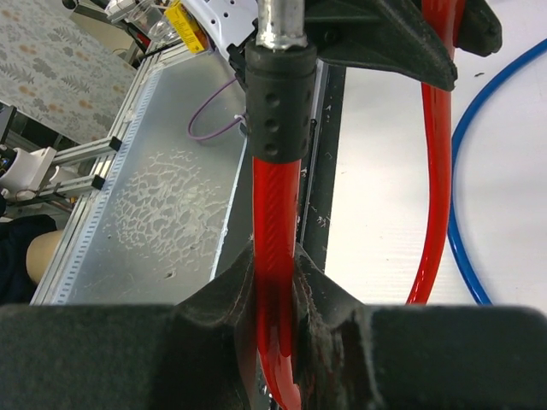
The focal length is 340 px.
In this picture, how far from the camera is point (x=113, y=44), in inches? That's 108 inches.
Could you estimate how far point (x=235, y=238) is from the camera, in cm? About 49 centimeters.
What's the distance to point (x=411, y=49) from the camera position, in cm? 12 centimeters from the camera.
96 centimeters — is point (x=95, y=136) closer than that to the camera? no
